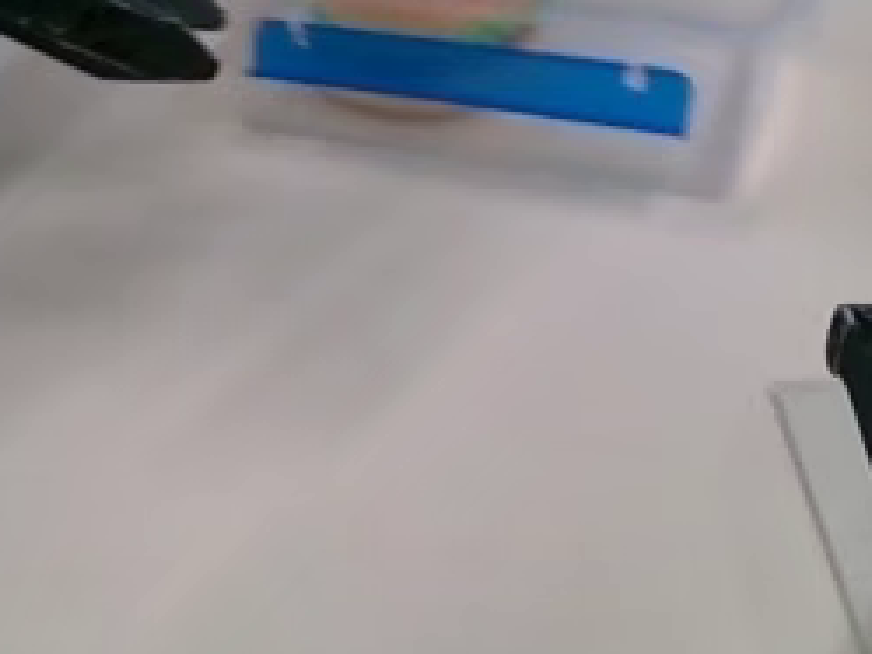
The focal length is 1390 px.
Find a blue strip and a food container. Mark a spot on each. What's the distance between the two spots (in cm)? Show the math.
Blue strip: pixel (313, 54), depth: about 45.7 cm
Food container: pixel (632, 71), depth: about 42.4 cm
Difference in the image plane: about 9.8 cm
Depth difference = 45.7 - 42.4 = 3.3 cm
Total distance = sqrt(difference in the image plane^2 + depth difference^2) = sqrt(9.8^2 + 3.3^2) = 10.3 cm
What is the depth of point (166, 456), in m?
0.362
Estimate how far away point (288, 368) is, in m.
0.389
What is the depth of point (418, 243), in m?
0.440
